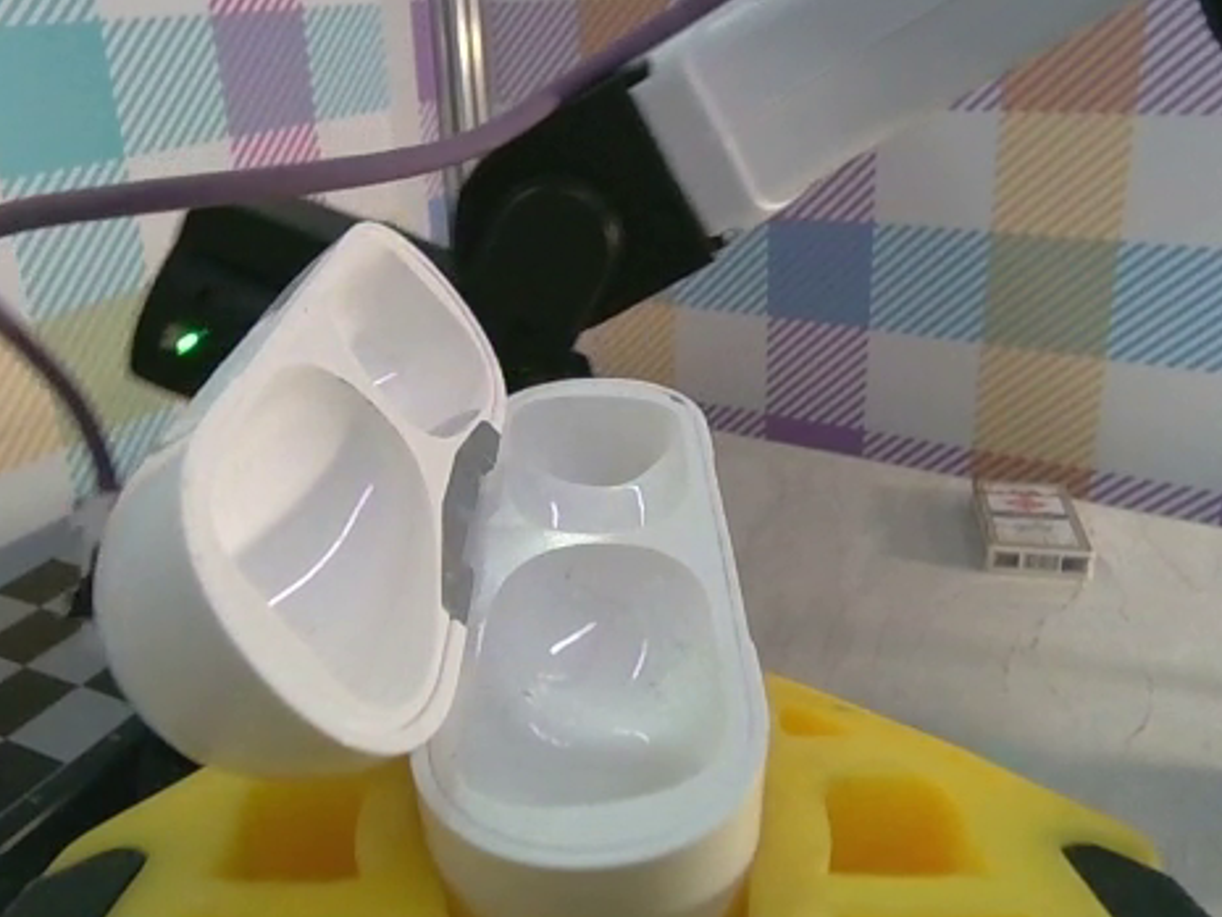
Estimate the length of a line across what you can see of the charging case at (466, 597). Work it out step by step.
Real size: about 3.8 cm
Opposite edges: (190, 410), (758, 794)
Size in the image = sqrt((758 - 190)^2 + (794 - 410)^2) = 686 px
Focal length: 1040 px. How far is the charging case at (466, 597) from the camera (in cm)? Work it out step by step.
Depth = focal length * real size / size in the image = 1040 * 3.8 / 686 = 5.8 cm
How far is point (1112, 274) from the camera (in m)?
0.726
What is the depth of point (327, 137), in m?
0.841
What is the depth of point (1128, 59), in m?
0.682
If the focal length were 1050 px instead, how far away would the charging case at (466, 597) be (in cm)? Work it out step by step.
Depth = focal length * real size / size in the image = 1050 * 3.8 / 686 = 5.8 cm
